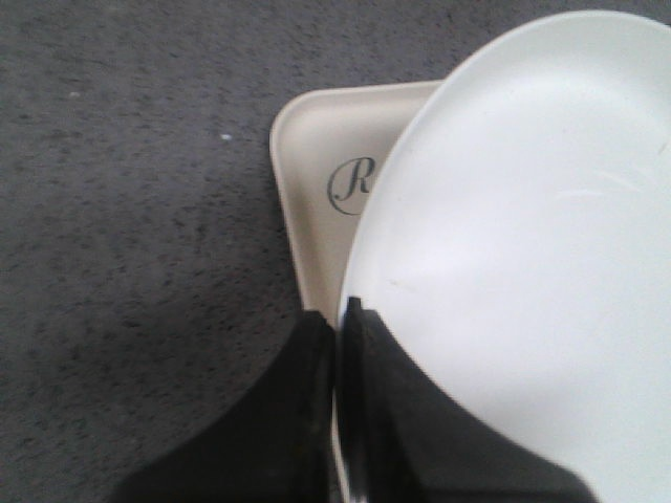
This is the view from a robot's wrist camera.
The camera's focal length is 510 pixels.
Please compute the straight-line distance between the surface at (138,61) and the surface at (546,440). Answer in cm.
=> ~25.2 centimeters
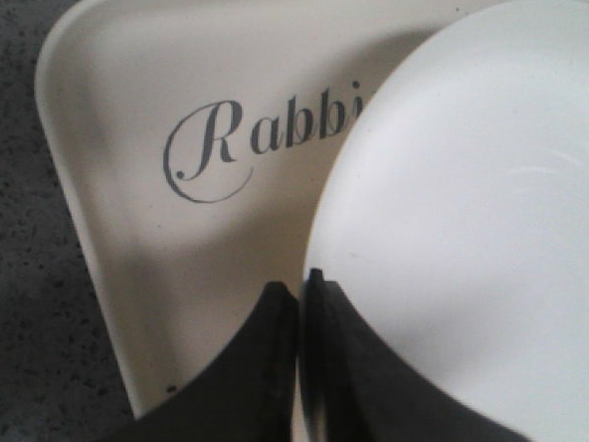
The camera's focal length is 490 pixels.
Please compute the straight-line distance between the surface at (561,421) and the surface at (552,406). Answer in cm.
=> ~0.8 centimeters
